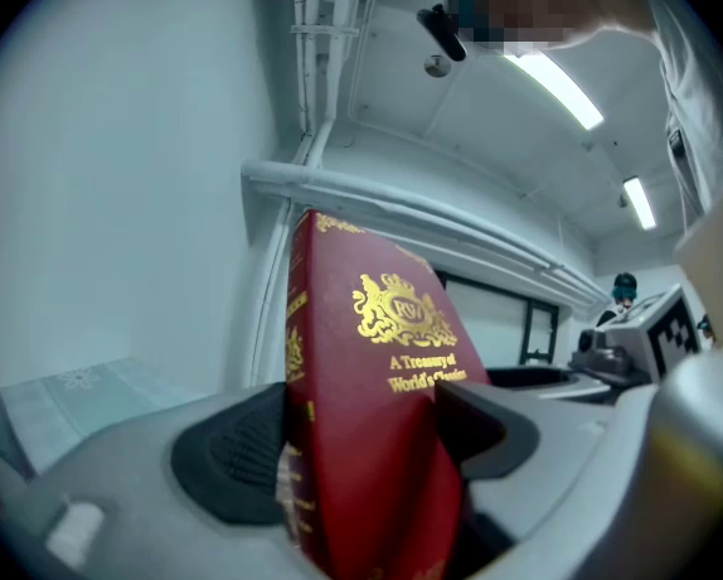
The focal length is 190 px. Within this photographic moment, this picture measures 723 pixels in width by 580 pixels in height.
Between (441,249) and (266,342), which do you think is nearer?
(266,342)

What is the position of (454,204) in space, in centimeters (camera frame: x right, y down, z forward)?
(95.6, -87.8, 175.7)

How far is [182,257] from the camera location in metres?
0.791

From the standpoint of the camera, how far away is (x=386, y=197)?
4.147ft

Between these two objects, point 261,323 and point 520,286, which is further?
point 520,286

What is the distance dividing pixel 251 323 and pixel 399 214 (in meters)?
1.460

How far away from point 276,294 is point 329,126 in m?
1.454

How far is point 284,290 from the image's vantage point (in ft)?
4.685

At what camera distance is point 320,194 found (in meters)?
1.331

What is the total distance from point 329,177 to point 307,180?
153 mm

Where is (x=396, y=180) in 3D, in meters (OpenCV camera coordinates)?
(0.333, -1.039, 1.650)

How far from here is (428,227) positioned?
60.92 inches

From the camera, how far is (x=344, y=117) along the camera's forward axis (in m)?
1.535

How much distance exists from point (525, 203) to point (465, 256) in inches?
58.09

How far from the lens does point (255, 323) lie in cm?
134.8

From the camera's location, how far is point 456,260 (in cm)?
191.6
